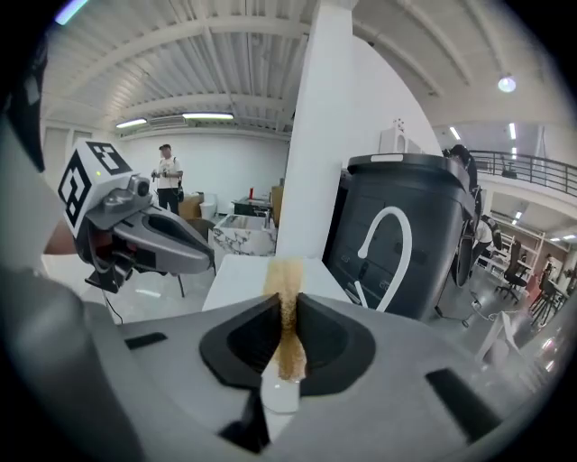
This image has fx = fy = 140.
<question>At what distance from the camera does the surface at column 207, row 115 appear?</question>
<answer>2266 mm.</answer>
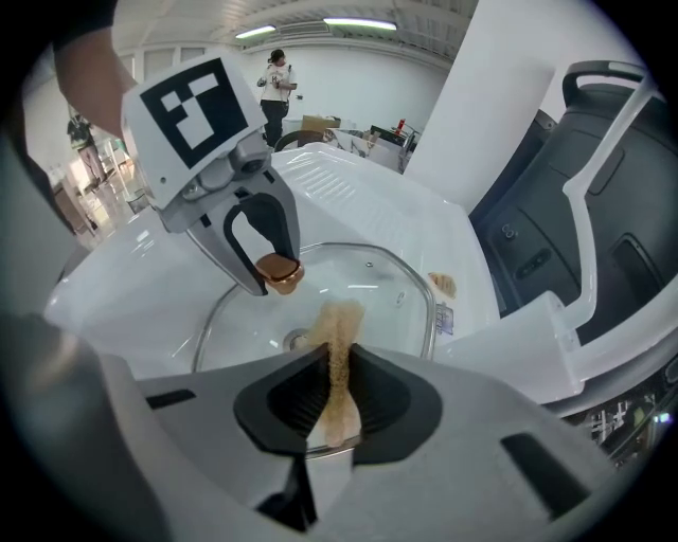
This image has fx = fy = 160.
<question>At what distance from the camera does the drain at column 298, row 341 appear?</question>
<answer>265 mm.</answer>
